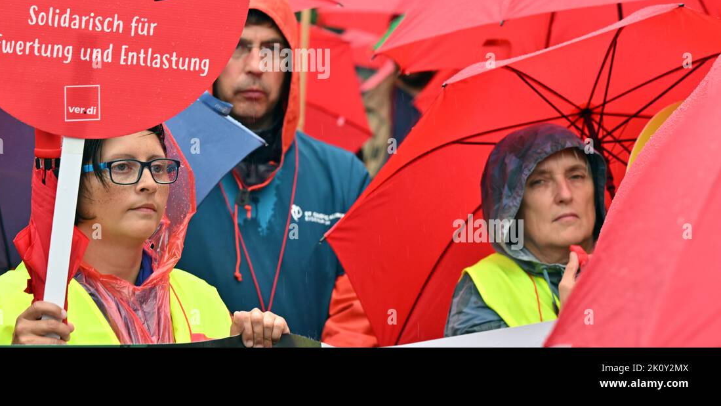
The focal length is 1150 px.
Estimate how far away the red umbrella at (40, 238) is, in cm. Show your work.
Endpoints: (39, 157), (69, 282)
Real size ≈ 29.7 cm
Size in pixels = √((69 - 39)² + (282 - 157)²) = 129 px
Distance = focal length · real size / size in pixels = 1150 · 29.7 / 129 = 264.8 cm
